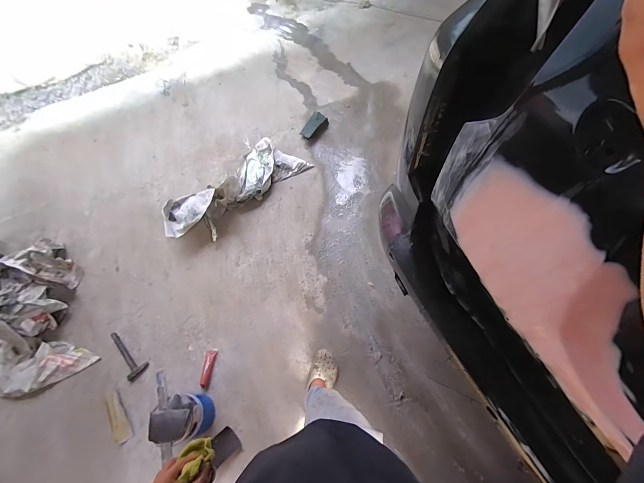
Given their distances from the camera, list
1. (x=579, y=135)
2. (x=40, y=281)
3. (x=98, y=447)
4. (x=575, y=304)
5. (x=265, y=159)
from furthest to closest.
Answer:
(x=265, y=159) → (x=40, y=281) → (x=98, y=447) → (x=575, y=304) → (x=579, y=135)

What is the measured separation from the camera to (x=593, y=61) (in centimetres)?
27.3

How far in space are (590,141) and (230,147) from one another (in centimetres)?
195.8

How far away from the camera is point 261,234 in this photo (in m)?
1.60

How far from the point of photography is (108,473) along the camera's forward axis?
3.515ft

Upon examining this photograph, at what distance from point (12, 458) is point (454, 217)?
5.851 feet

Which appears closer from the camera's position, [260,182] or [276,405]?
[276,405]

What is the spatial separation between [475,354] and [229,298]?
114.4 centimetres

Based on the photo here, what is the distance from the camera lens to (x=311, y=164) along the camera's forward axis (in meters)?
1.84

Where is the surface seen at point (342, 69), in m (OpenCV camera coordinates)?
(0.162, -1.391, 2.277)

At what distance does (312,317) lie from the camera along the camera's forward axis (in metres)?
1.37

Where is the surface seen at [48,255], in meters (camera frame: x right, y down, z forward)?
(-1.304, 0.067, 1.342)

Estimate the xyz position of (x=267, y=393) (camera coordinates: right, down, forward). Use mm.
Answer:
(-236, 656, 1216)

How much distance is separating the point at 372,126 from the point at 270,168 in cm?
75.9

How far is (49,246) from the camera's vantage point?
137.7 cm

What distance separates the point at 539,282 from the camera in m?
0.39

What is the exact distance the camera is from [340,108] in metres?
2.01

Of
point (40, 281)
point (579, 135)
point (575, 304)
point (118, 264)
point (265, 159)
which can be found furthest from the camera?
point (265, 159)

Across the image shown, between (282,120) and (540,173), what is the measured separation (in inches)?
76.37

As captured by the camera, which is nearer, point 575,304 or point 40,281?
point 575,304

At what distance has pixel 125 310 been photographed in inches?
54.87

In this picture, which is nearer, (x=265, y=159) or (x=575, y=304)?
(x=575, y=304)

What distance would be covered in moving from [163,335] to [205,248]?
475 mm
